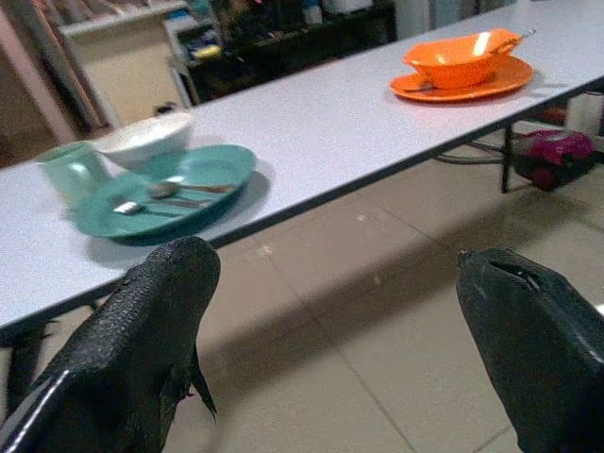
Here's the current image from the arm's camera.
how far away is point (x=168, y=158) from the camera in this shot 54.3 centimeters
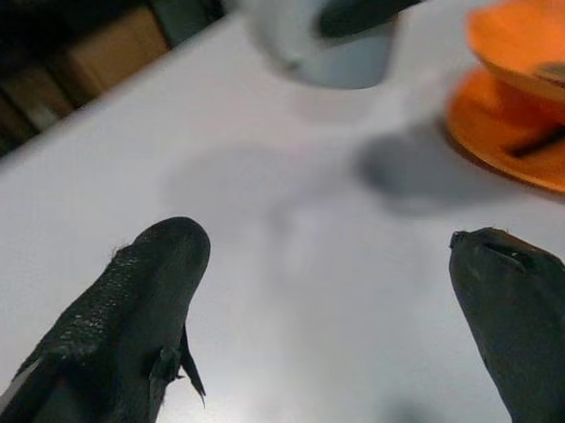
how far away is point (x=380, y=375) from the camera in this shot 19.9 centimeters
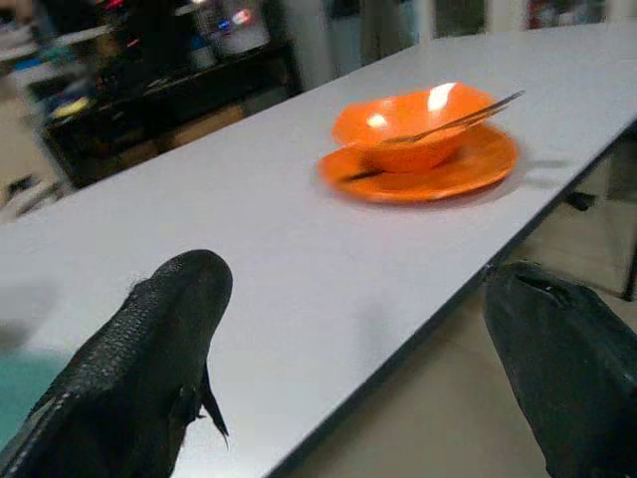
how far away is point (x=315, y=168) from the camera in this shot 53.6 centimeters
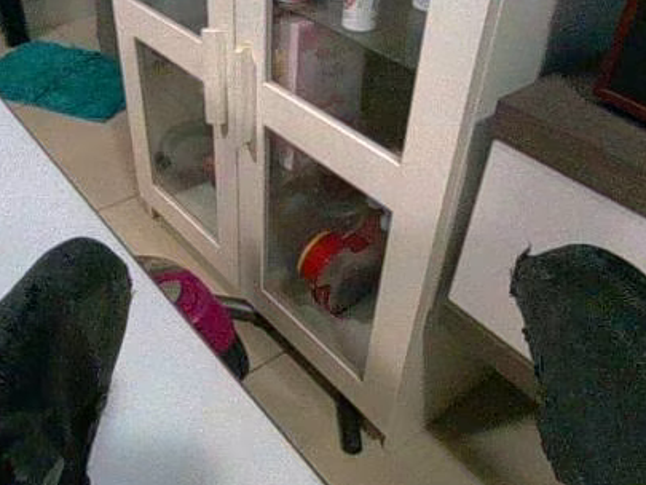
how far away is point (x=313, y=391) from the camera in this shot 101.4 centimeters
